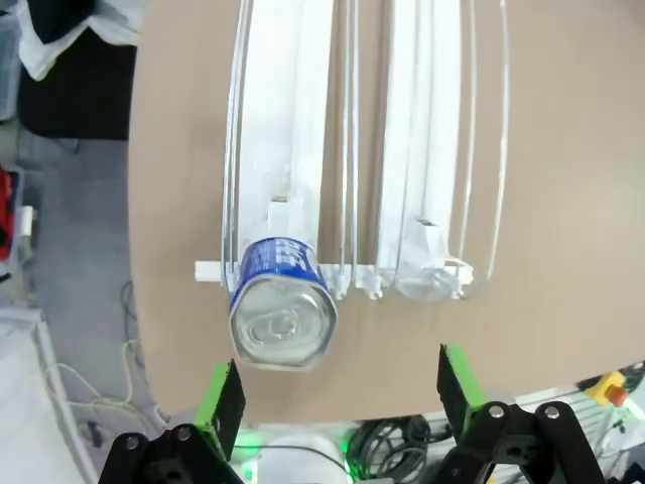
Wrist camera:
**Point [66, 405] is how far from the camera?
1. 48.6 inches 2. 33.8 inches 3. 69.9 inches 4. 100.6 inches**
1

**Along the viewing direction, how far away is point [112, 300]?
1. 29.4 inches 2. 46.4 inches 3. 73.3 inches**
2

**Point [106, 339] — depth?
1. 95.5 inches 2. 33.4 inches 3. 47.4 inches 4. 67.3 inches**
3

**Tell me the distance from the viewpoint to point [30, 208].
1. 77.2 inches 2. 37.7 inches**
2

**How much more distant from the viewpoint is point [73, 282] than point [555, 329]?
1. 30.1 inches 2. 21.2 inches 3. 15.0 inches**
1

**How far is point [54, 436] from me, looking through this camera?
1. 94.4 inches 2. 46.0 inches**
2

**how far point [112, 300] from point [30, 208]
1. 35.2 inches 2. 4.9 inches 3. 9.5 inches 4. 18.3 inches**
4

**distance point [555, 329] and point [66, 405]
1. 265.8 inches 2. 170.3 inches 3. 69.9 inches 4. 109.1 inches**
3

